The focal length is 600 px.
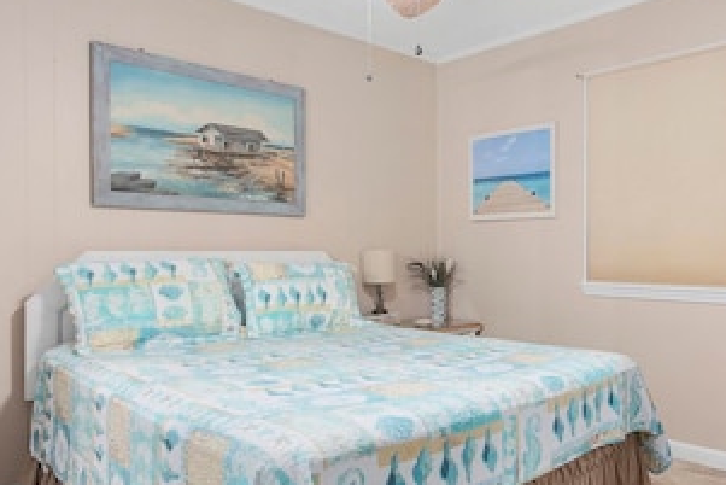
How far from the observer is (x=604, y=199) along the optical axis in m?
3.36

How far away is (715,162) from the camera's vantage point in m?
2.79

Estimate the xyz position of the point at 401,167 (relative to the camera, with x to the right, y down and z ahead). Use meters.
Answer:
(0.33, -0.53, 4.39)

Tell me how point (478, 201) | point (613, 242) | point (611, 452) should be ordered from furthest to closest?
point (478, 201) → point (613, 242) → point (611, 452)

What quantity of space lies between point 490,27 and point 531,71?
38cm

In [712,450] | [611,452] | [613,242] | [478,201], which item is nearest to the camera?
[611,452]

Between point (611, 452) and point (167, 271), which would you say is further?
point (167, 271)

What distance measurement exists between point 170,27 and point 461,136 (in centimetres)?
190

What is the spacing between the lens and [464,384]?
196 centimetres

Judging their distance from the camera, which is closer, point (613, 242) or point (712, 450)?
point (712, 450)

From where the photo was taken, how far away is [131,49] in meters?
3.45

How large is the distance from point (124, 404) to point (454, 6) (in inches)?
106

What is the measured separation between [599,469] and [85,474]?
181cm

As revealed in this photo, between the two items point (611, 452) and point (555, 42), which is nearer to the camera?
point (611, 452)

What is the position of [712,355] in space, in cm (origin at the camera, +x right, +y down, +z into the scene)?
(184, 60, 280)

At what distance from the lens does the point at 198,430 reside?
1.68m

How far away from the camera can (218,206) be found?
12.0ft

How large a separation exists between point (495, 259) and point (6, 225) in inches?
103

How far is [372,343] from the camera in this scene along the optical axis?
2927 mm

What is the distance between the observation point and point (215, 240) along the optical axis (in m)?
3.67

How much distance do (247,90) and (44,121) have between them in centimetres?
97

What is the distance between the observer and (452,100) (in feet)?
14.6

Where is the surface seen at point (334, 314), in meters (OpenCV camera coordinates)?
(-0.10, 0.39, 3.40)
